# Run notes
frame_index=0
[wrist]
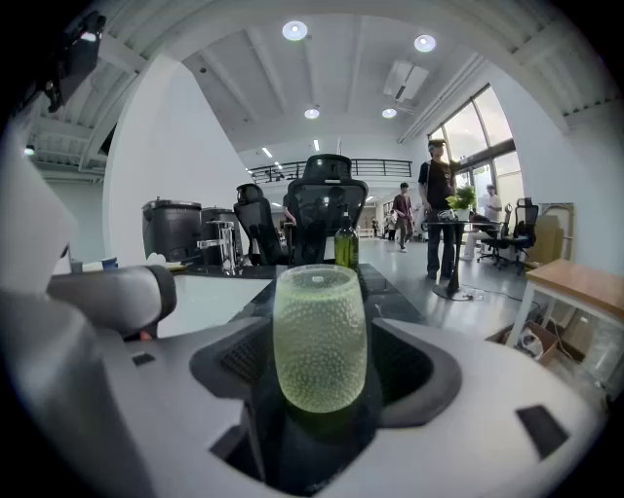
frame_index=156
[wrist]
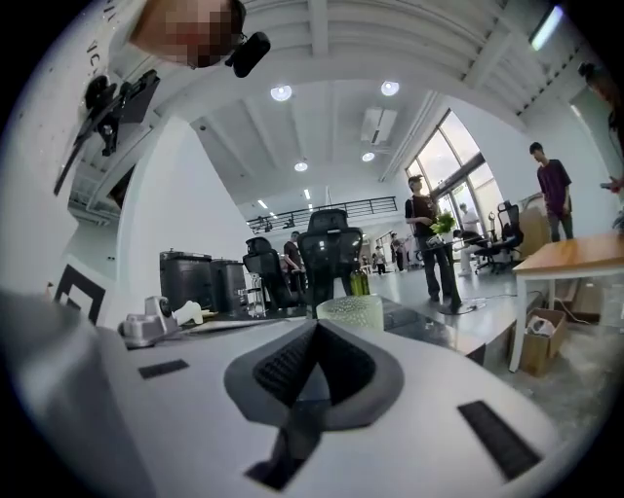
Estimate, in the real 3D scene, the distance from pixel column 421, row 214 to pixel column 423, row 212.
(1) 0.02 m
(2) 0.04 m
(2)
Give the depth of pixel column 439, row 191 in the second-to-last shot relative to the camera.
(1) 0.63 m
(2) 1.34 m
(2)
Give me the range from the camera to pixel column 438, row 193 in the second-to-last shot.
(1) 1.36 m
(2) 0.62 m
(1)
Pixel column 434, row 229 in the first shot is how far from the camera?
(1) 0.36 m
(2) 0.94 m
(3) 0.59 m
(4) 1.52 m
(4)
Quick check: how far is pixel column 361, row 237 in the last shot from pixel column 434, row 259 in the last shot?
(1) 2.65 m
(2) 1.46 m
(2)
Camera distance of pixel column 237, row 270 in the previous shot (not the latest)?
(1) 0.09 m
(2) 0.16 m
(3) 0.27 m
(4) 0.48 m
(4)
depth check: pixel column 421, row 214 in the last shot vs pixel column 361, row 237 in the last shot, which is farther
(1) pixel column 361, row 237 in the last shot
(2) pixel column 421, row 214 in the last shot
(2)
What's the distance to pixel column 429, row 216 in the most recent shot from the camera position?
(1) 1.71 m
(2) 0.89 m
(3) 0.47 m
(1)
